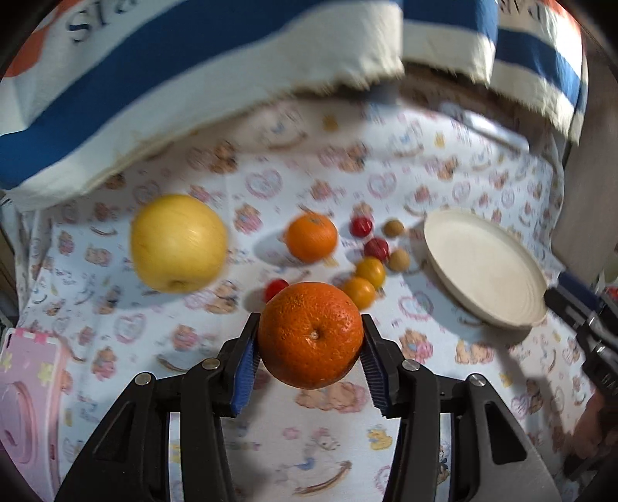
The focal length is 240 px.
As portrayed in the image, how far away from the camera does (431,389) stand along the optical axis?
2.33 inches

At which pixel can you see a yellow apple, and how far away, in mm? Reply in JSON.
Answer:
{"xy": [179, 247], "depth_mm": 148}

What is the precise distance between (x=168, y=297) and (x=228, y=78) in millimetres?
190

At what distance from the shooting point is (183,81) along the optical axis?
0.365 feet

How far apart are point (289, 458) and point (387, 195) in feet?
0.898

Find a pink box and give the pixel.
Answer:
(23, 394)

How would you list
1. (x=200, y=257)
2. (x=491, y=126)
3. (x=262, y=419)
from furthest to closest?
(x=491, y=126) → (x=200, y=257) → (x=262, y=419)

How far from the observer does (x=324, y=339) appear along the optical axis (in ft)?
0.296

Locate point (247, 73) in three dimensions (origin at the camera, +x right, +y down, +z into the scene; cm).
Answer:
(-3.9, -11.9, 11.6)

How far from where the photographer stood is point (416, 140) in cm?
21.8

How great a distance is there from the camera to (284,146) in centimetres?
20.8

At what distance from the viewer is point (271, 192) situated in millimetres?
241

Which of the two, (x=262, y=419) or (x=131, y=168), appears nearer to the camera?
(x=262, y=419)

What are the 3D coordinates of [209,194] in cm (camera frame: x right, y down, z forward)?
(-10.3, -6.7, 22.8)

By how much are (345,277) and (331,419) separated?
130mm

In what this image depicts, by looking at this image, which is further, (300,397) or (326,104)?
(326,104)

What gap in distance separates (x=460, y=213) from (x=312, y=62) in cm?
28.8

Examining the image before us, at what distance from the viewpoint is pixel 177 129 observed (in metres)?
0.131

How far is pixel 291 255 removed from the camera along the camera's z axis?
0.242 m
